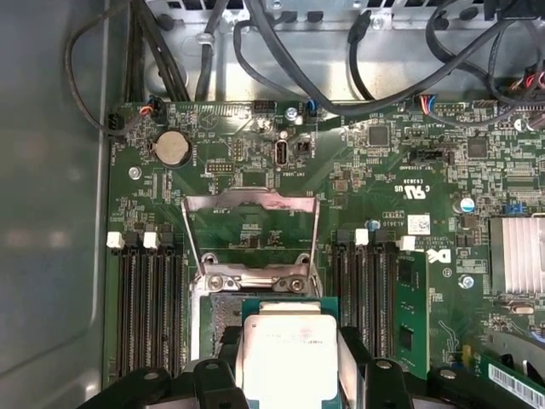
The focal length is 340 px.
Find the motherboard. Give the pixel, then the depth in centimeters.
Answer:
[374, 171], 19.9 centimeters

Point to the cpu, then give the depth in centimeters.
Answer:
[287,358], 15.1 centimeters

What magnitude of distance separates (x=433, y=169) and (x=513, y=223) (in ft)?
0.166

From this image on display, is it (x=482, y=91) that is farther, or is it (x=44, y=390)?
(x=482, y=91)

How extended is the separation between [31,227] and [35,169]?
0.082ft

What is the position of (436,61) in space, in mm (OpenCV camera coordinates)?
(107, -95, 216)

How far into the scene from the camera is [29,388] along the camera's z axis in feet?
0.470

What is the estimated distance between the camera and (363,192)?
7.82 inches

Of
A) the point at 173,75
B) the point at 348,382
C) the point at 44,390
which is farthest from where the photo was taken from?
the point at 173,75

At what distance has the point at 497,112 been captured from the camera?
0.654 feet

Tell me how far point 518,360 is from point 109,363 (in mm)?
210

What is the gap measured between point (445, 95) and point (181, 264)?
7.60 inches

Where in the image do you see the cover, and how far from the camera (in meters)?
(252,201), 0.200 meters

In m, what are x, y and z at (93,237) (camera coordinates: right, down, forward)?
(-0.101, 0.016, 0.191)

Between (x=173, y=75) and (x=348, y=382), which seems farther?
(x=173, y=75)

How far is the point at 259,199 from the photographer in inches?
7.87

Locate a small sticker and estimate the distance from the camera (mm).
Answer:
[416, 222], 196 mm

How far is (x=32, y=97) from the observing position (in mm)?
144

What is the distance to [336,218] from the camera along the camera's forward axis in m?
0.198

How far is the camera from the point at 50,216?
156 mm

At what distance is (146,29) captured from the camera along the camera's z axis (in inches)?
8.50
